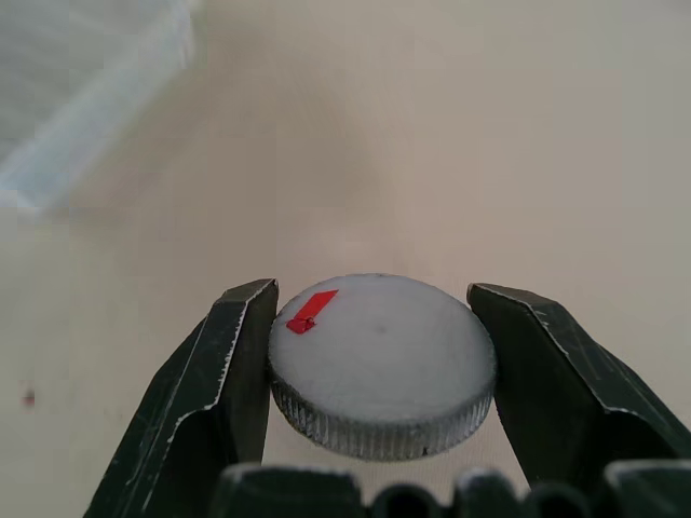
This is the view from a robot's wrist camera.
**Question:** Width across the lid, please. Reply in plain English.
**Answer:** Best guess: 4.3 centimetres.

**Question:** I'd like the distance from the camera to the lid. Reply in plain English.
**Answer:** 7.8 centimetres, roughly.

